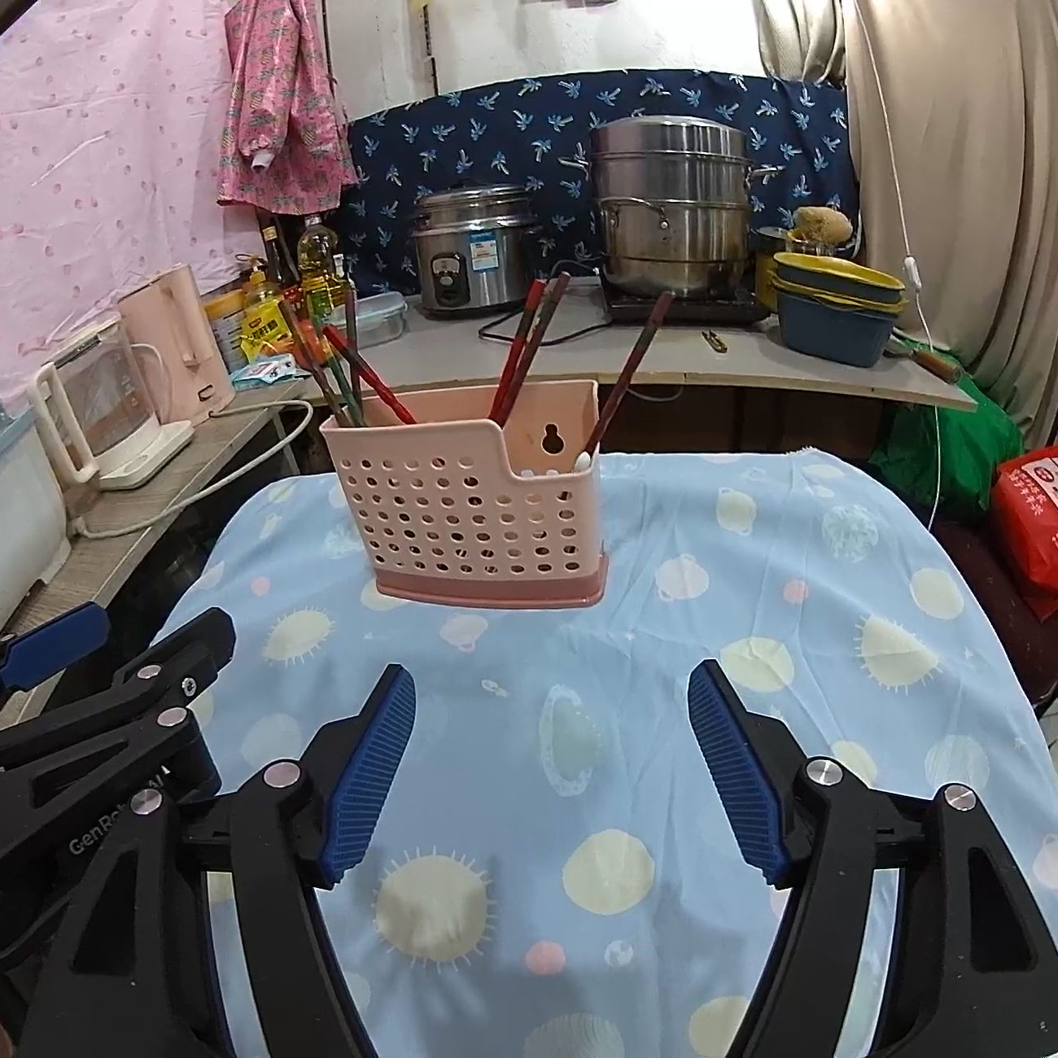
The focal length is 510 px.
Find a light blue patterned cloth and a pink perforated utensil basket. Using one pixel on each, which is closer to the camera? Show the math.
Light blue patterned cloth: at (550, 894), depth ~ 21.3 cm
Pink perforated utensil basket: at (451, 523), depth ~ 33.7 cm
Comparison: 21.3 < 33.7
Closer: light blue patterned cloth
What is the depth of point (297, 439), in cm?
79.4
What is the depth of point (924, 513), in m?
0.74
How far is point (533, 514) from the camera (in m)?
0.33
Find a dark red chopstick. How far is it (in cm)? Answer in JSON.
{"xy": [663, 303], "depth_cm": 28.3}
